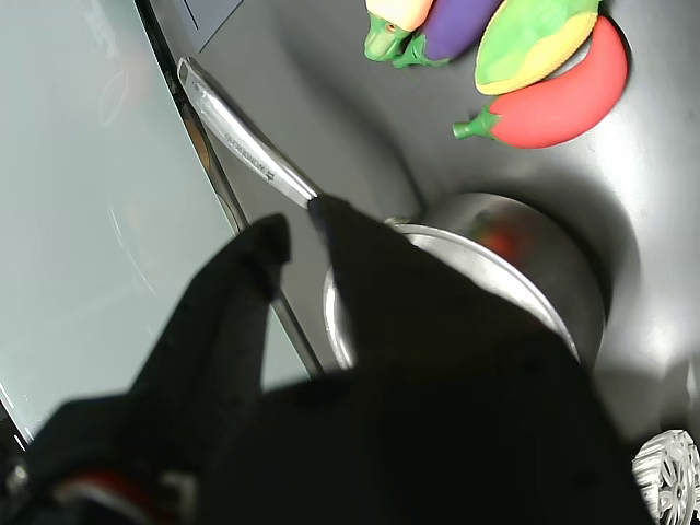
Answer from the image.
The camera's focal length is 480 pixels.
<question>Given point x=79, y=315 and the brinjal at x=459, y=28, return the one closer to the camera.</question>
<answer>brinjal at x=459, y=28</answer>
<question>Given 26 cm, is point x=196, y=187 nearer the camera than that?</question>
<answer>No</answer>
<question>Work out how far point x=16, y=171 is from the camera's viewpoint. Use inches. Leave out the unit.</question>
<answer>17.7</answer>
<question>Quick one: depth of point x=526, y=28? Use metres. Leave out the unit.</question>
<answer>0.226</answer>
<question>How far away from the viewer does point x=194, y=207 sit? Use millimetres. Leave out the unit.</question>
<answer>581</answer>
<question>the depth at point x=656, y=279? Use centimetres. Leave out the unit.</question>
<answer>27.3</answer>
